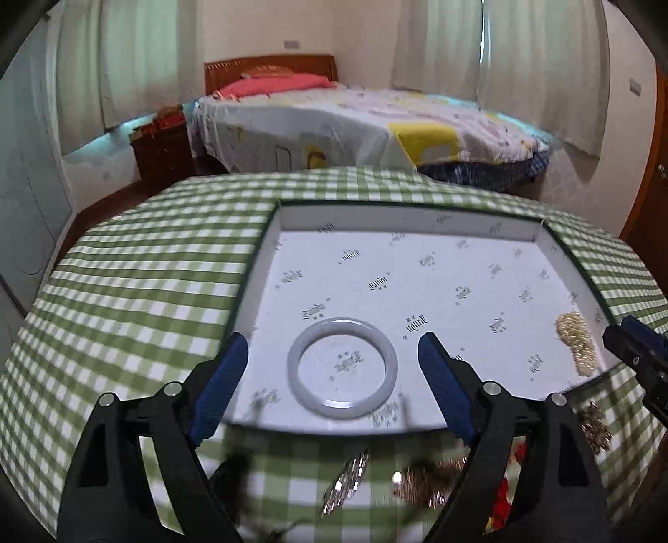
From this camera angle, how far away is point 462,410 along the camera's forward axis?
0.067 metres

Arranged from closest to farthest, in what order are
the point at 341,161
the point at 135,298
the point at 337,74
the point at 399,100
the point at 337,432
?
the point at 337,432 → the point at 135,298 → the point at 341,161 → the point at 399,100 → the point at 337,74

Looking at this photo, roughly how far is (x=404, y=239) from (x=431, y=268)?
0.046 m

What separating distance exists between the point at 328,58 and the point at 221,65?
3.726 feet

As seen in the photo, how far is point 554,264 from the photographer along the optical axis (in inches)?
8.65

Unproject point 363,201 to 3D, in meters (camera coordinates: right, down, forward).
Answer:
(0.030, -0.067, 0.249)

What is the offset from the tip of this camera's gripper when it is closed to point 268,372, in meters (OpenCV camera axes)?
(-0.041, 0.030, 0.020)

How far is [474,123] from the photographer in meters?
0.756

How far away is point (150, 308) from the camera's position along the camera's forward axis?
0.184 m

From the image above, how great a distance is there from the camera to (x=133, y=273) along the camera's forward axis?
0.713ft

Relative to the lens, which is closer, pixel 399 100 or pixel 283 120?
pixel 283 120

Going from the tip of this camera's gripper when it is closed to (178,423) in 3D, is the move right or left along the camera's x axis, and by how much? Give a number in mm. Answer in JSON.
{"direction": "left", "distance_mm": 44}

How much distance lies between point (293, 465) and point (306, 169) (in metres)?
0.648

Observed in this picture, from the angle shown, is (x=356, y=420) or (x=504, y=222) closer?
(x=356, y=420)

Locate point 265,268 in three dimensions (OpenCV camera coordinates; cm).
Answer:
(-5.6, -0.1, 20.7)

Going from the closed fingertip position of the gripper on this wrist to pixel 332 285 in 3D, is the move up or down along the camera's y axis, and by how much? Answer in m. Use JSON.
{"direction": "up", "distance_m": 0.023}

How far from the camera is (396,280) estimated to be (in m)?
0.210

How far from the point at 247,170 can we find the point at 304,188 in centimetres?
80.0

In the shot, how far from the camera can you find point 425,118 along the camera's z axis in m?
0.531

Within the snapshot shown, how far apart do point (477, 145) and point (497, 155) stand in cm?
18.2

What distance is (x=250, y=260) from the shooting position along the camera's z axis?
0.598ft

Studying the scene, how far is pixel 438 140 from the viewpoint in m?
0.461

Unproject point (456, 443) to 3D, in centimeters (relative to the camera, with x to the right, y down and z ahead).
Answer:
(7.2, 10.2, 11.3)

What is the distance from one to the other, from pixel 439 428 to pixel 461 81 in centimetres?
188.0

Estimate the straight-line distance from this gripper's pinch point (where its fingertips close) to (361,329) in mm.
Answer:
44

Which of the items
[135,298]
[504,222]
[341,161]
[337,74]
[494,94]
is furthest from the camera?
[337,74]
